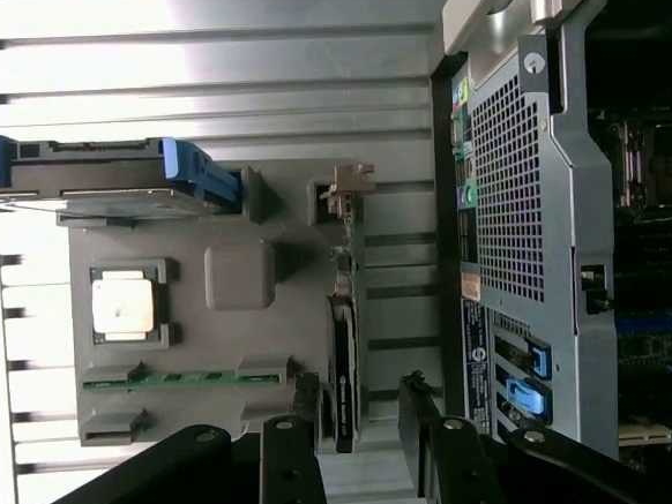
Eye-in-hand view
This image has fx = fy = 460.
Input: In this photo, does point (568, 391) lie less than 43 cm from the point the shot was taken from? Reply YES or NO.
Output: YES
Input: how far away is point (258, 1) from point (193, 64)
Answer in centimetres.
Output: ~6.7 cm
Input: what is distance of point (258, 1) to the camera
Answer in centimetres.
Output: It's 33.7 cm away.
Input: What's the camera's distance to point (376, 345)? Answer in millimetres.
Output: It's about 350 mm away.
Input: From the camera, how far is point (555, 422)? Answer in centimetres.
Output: Close to 19.7 cm.
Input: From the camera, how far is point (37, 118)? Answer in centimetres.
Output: 34.0 cm, roughly.
